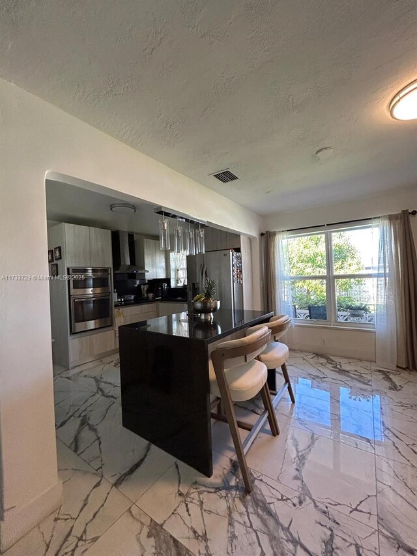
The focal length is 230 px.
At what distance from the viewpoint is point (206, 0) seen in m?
0.92

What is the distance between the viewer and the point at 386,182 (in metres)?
2.91

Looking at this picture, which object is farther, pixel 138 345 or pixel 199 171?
pixel 199 171

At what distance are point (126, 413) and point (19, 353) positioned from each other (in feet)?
3.74

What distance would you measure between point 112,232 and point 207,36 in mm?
4209

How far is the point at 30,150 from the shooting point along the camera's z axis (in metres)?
1.30

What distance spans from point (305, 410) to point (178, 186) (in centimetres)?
259

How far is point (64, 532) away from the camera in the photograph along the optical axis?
1.21 m

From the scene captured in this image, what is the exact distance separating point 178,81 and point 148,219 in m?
2.83

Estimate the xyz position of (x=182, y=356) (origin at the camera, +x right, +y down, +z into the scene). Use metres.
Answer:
(-0.18, 0.55, 1.61)

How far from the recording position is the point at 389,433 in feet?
6.22

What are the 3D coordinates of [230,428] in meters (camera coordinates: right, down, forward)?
(0.15, 0.98, 1.49)

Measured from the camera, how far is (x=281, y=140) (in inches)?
74.5

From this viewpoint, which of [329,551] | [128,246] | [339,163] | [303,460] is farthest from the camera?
[128,246]

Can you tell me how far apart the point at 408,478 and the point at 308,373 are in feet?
5.29

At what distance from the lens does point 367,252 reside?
139 inches

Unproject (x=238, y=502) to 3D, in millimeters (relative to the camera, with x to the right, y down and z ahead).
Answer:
(173, 1311, 1337)

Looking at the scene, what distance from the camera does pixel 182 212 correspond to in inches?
96.3

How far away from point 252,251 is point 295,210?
1.02 metres

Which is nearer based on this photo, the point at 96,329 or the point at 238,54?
the point at 238,54

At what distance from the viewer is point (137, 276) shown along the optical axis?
5.19 m

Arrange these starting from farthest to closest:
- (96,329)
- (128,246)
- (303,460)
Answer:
1. (128,246)
2. (96,329)
3. (303,460)

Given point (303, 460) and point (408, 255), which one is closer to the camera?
point (303, 460)
